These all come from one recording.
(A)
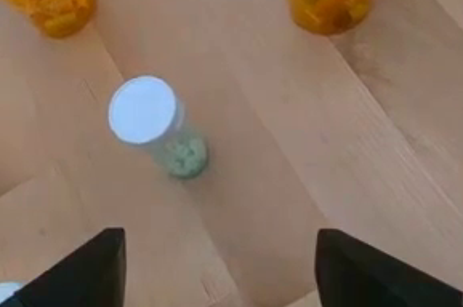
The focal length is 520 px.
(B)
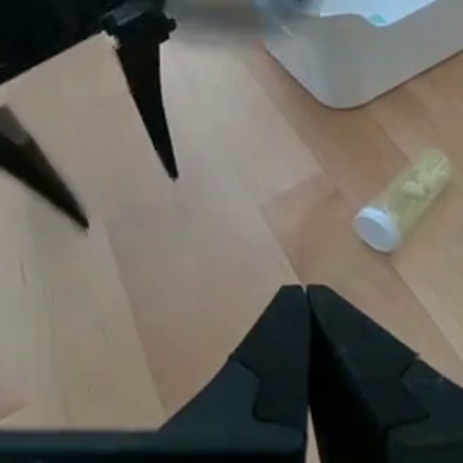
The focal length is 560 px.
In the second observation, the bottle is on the right.
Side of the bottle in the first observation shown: left.
